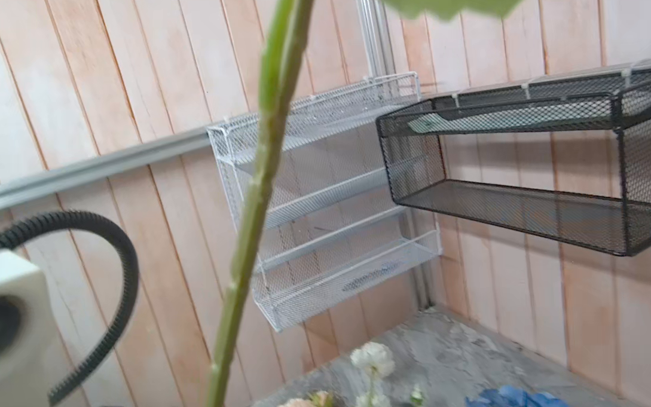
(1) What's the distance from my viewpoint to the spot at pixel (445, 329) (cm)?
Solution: Somewhere near 75.4 centimetres.
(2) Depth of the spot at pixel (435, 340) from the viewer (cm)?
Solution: Roughly 73.4 centimetres from the viewpoint.
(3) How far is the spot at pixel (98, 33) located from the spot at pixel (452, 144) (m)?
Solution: About 0.591 metres apart.
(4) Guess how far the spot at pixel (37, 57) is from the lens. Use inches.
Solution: 21.2 inches from the camera.
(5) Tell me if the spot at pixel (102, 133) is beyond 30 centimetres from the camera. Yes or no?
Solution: yes
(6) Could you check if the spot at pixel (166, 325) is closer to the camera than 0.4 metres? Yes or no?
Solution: no
